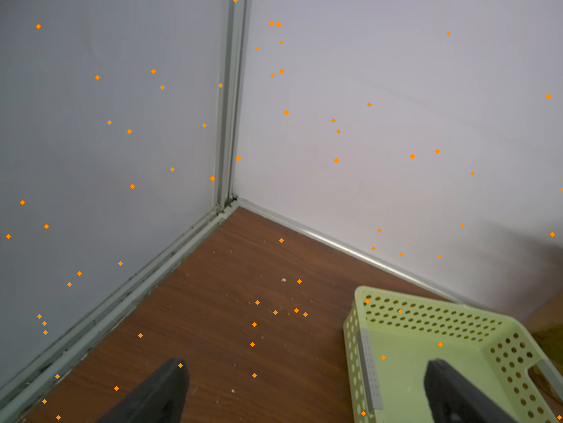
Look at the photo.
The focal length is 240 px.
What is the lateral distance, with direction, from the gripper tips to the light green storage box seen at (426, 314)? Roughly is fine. right by 8 inches
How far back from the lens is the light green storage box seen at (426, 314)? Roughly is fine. 15 inches
